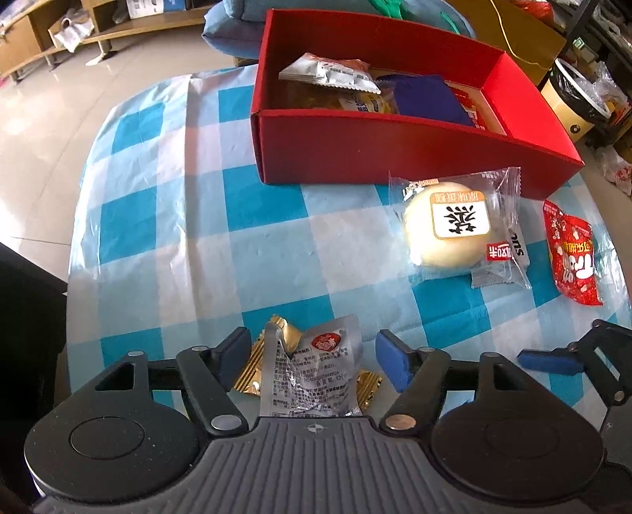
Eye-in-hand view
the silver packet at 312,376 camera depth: 0.136 metres.
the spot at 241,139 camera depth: 0.219 metres.
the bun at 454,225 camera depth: 0.155 metres.
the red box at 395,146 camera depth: 0.174 metres.
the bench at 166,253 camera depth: 0.183 metres.
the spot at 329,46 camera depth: 0.248 metres.
